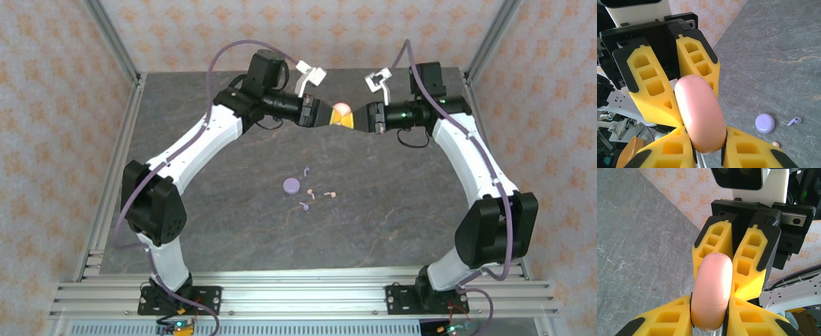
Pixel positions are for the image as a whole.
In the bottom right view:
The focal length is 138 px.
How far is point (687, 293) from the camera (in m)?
0.44
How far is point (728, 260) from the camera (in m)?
0.08
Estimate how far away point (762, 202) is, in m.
0.14
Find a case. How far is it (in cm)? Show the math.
Position in the image: (712, 290)
Edges: (694, 288), (729, 294)
Size in pixels = √((729 − 694)² + (294 − 288)²) = 36 px
Real size ≈ 1.9 cm
Distance = focal length × real size ÷ size in pixels = 138 × 1.9 ÷ 36 = 7.3 cm
